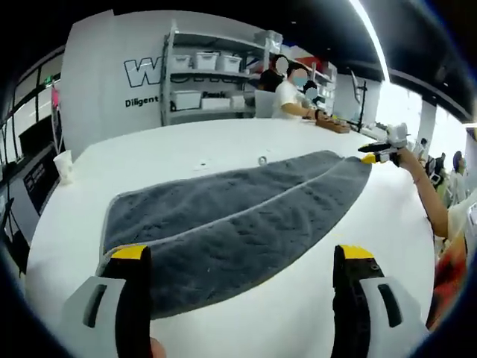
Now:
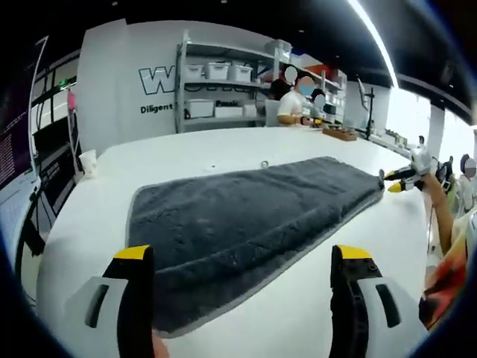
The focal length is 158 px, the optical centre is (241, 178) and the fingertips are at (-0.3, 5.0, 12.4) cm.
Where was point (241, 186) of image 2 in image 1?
[239, 190]
